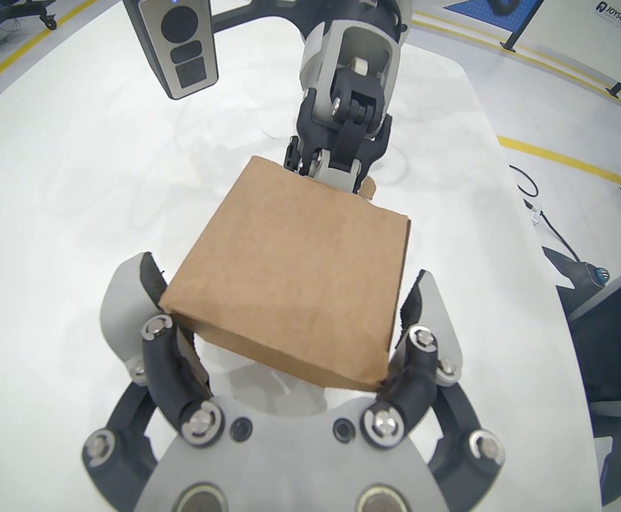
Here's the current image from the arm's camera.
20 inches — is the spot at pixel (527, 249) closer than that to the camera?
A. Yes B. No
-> A.
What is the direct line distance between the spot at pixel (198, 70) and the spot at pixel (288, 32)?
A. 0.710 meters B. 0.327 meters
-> B.
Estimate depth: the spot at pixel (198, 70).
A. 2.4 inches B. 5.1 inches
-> B.
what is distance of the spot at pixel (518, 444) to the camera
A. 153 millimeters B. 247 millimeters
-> A.
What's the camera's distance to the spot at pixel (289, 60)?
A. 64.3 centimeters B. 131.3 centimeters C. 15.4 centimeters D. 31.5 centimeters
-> D.
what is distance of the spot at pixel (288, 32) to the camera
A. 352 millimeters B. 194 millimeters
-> A.
